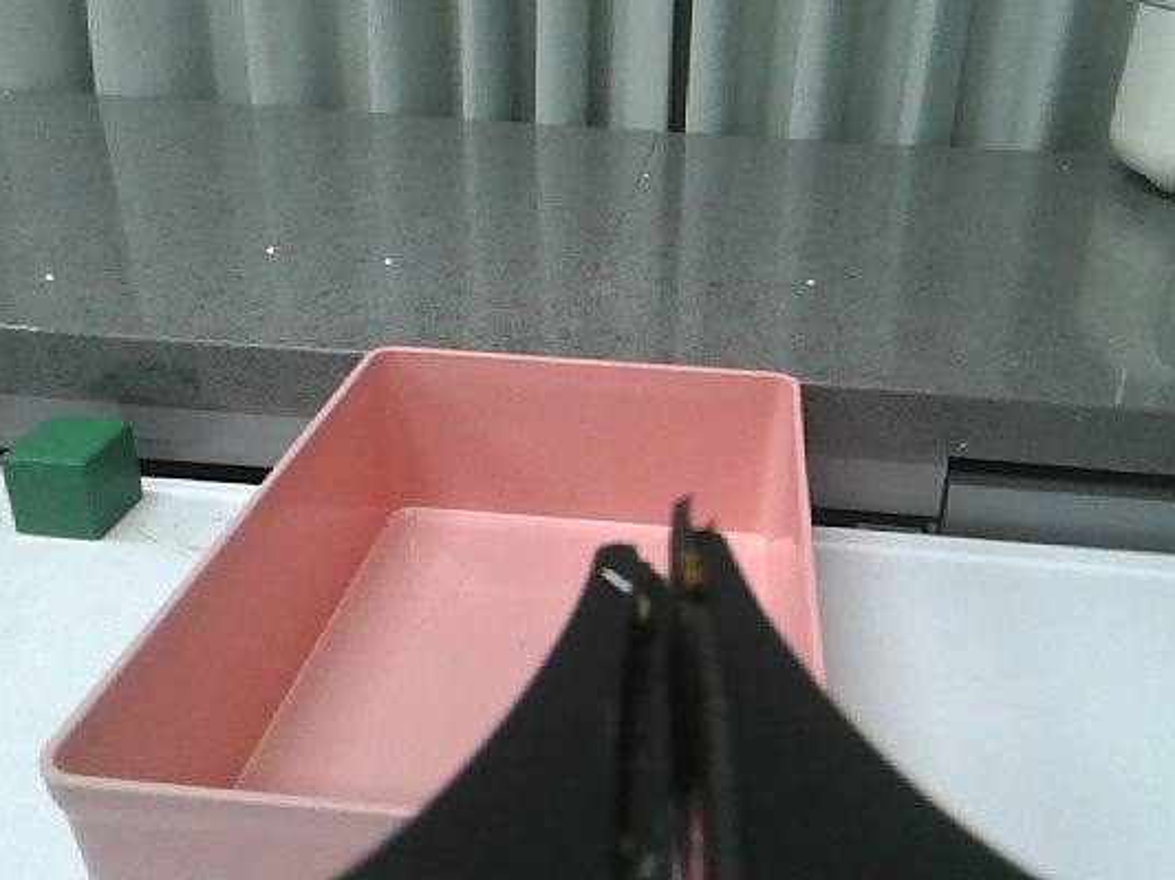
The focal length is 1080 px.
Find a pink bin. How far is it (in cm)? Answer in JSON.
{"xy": [373, 614], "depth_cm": 55.2}
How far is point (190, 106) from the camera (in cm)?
116.1
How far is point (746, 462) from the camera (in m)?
0.614
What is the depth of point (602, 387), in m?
0.603
